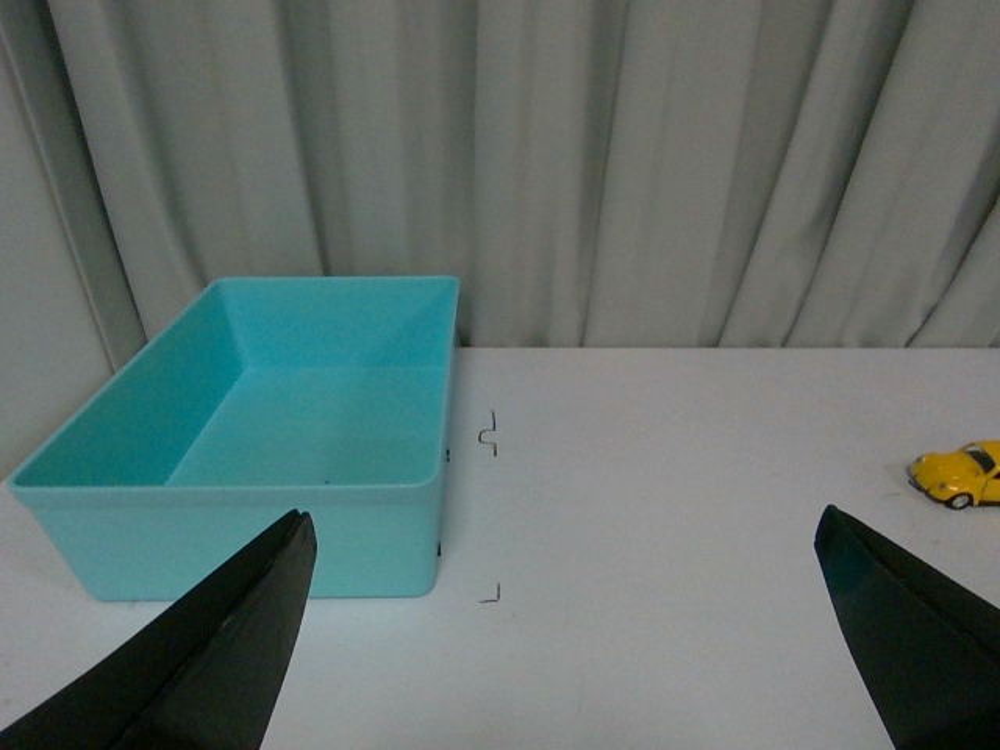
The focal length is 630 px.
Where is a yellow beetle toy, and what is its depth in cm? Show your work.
Pixel: (961, 472)
Opposite edges: (952, 450), (957, 508)
Span in the image = sqrt((957 - 952)^2 + (508 - 450)^2) = 58 px
Real span: about 4.5 cm
Depth = focal length * real span / span in the image = 630 * 4.5 / 58 = 48.9 cm
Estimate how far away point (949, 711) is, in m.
0.07
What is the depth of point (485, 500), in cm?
48.8
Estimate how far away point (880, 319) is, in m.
0.64
